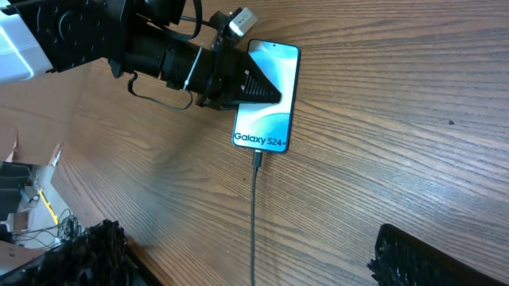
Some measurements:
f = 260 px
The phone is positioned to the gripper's right.
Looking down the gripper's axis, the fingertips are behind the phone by 0.27m.
